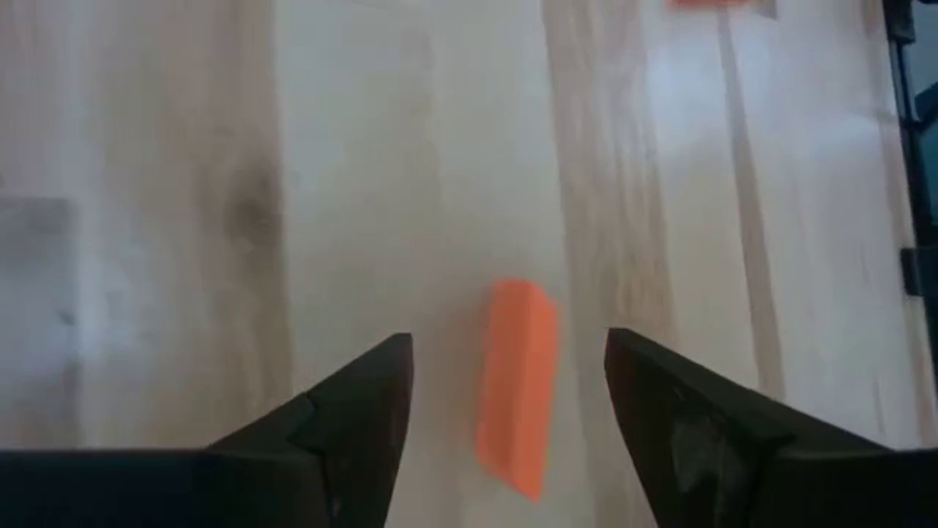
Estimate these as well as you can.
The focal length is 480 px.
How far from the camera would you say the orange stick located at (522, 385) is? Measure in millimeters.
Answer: The orange stick located at (522, 385) sits about 138 mm away.
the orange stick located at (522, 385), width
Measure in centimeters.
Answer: About 2 cm.
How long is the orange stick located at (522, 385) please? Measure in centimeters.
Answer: It comes to about 6 cm.
